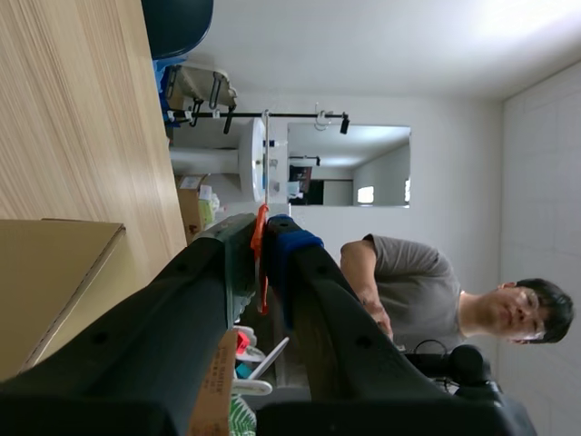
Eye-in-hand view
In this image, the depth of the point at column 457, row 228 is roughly 2.67 m.
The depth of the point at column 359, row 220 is 2.69 m.
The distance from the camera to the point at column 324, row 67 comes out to 2.16 m.
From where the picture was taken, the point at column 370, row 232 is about 2.69 m away.
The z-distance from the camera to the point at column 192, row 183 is 2.10 m.
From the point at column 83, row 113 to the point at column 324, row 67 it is 2.05 m.
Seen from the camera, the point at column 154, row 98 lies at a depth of 0.47 m.
